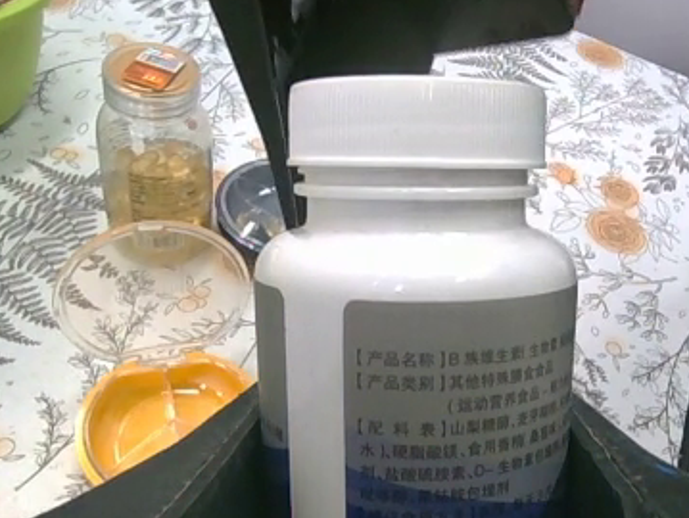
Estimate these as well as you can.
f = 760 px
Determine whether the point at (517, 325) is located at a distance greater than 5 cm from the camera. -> Yep.
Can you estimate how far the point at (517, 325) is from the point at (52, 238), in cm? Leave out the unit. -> 33.1
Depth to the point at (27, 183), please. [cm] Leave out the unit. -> 40.7
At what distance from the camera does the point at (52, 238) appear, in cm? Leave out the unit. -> 38.4
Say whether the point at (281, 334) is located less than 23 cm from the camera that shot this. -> Yep.
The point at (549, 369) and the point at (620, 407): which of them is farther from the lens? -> point at (620, 407)
